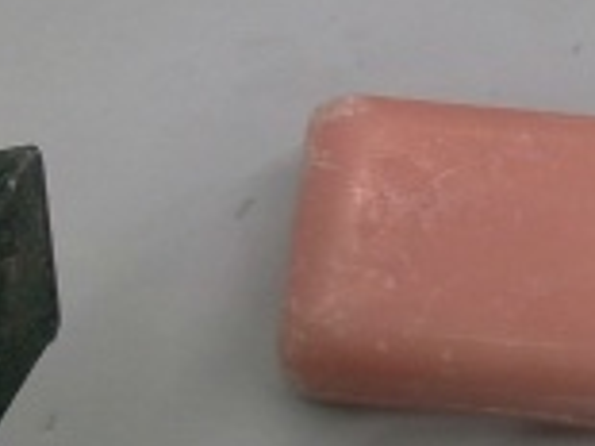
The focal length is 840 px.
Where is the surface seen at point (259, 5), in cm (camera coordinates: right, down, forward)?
(-0.9, -5.3, 19.9)

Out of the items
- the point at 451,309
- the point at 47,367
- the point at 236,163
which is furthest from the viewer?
the point at 236,163

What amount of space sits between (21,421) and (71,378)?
0.011 metres

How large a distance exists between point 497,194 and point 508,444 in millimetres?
44

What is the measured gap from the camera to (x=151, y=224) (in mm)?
171

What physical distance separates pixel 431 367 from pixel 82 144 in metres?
0.093

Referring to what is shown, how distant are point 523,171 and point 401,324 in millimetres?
36

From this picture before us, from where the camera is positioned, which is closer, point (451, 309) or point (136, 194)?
point (451, 309)

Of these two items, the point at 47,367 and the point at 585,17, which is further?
the point at 585,17

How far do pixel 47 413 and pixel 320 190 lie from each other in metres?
0.063

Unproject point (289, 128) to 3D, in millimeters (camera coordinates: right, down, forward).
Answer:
(-1, -21, 182)

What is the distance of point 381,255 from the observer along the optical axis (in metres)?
0.135

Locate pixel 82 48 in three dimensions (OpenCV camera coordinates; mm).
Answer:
(-50, -41, 194)

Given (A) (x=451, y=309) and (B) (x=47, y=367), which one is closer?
(A) (x=451, y=309)

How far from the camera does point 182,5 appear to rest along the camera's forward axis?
0.200 meters

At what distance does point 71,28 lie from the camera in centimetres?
19.7

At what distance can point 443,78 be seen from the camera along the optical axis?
0.614 feet

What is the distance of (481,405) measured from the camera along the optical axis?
13.4cm

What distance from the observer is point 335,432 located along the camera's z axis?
0.493 feet

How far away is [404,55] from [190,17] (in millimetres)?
52

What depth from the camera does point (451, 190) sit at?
0.140m

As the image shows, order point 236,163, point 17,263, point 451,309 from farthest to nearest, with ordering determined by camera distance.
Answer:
point 236,163, point 451,309, point 17,263

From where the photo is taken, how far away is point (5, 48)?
0.194 metres
